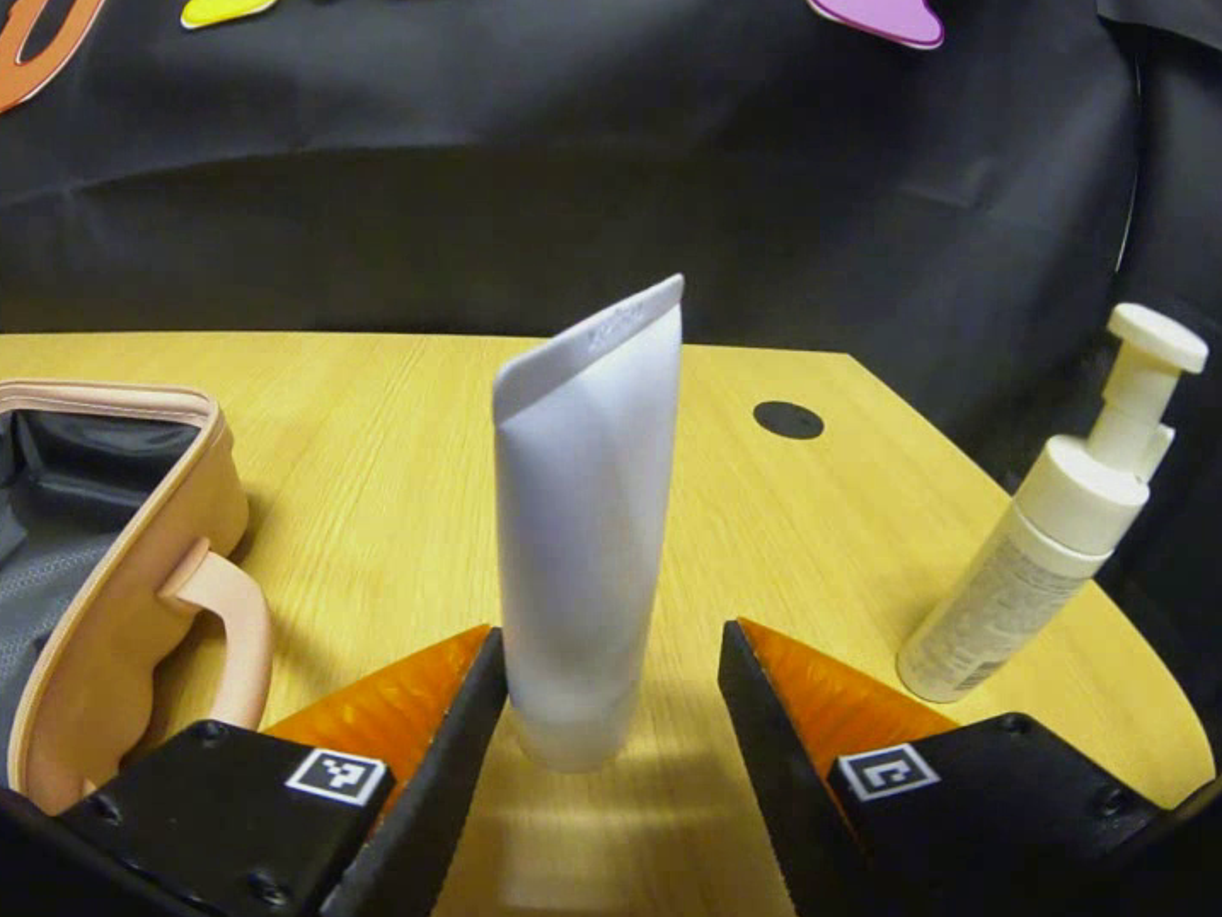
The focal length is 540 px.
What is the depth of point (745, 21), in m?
0.321
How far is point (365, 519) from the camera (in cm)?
23.7
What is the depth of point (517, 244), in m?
0.407
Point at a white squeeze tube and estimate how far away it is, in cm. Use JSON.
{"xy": [587, 391], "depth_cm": 8.4}
